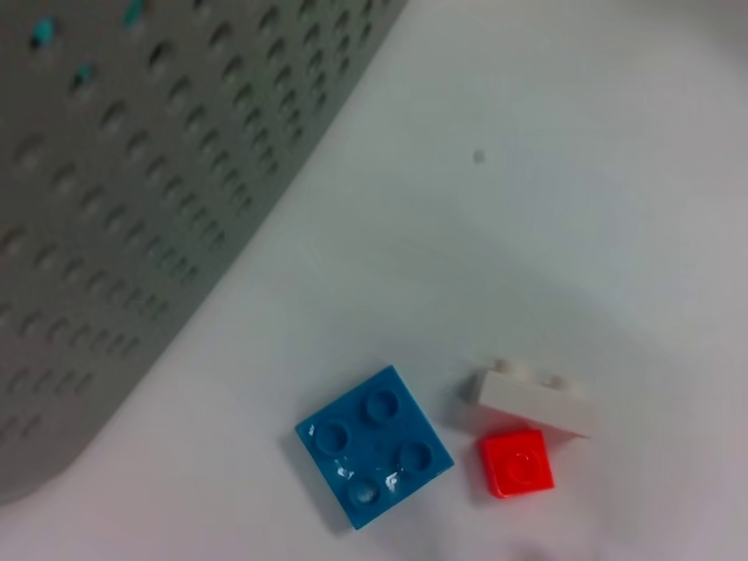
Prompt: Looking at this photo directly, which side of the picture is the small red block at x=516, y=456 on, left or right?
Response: right

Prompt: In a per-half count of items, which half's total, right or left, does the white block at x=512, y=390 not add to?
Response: left

